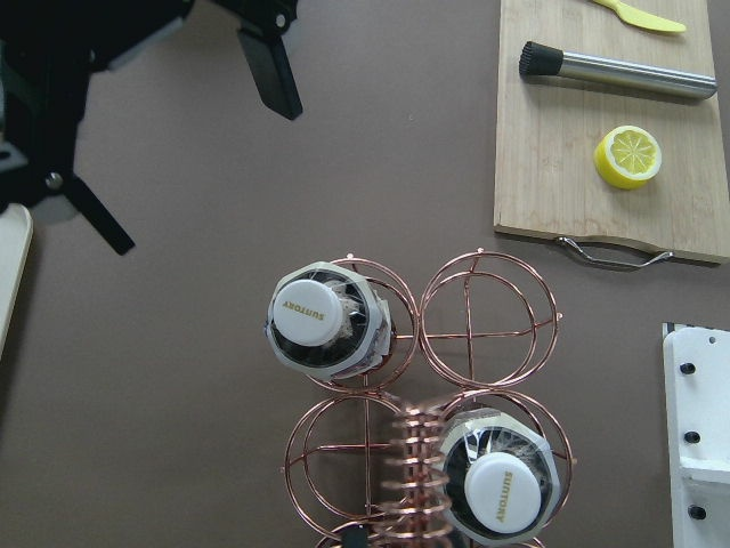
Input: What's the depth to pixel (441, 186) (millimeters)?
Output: 520 mm.
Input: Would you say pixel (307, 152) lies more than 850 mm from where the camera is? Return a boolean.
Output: False
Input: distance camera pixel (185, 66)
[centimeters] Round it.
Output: 52 cm.
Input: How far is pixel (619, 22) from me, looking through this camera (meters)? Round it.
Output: 0.59 m.
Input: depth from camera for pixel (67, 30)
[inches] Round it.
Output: 6 in.
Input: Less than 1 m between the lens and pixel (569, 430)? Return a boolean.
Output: True
